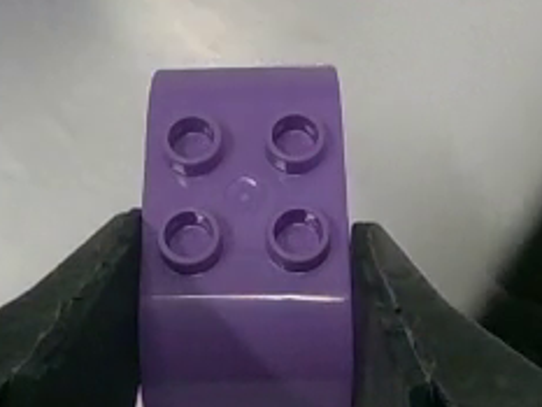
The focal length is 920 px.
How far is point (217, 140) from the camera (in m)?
0.137
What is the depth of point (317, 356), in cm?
12.6
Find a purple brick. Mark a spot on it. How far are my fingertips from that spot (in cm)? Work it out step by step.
Where the fingertips would meet: at (249, 241), depth ≈ 14.9 cm
Purple brick: at (245, 289), depth ≈ 12.7 cm
Forward = object depth - fingertip depth = 12.7 - 14.9 = -2.2 cm
Right of the fingertips ≈ 0.0 cm
Down from the fingertips ≈ 0.4 cm
Straight-line distance = √(forward² + right² + down²) = √((-2.2)² + 0.0² + 0.4²) = 2.2 cm
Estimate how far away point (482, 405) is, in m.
0.075
